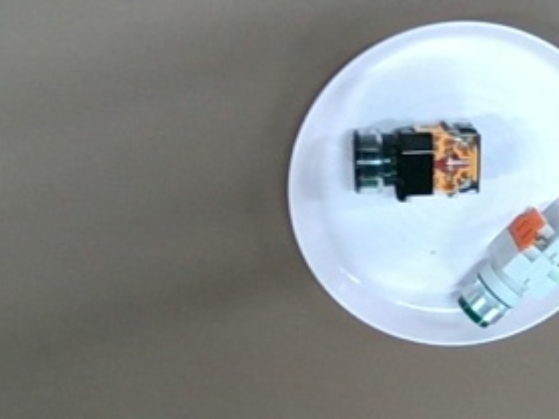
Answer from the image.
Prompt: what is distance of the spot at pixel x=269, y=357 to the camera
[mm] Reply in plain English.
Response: Depth: 476 mm.

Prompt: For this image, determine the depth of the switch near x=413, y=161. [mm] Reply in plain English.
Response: Roughly 398 mm from the viewpoint.

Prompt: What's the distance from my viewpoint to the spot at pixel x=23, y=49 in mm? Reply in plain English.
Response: It's 428 mm away.

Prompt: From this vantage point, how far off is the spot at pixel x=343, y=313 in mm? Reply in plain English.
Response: Roughly 462 mm from the viewpoint.

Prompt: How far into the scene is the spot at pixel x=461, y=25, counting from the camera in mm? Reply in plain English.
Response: It's roughly 386 mm from the lens.

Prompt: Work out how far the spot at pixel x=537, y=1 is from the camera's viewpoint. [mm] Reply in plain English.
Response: Its depth is about 394 mm.

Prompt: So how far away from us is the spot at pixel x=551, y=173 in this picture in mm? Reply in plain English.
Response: Around 420 mm.

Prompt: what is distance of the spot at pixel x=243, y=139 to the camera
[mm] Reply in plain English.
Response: The camera is 434 mm from the spot at pixel x=243, y=139.

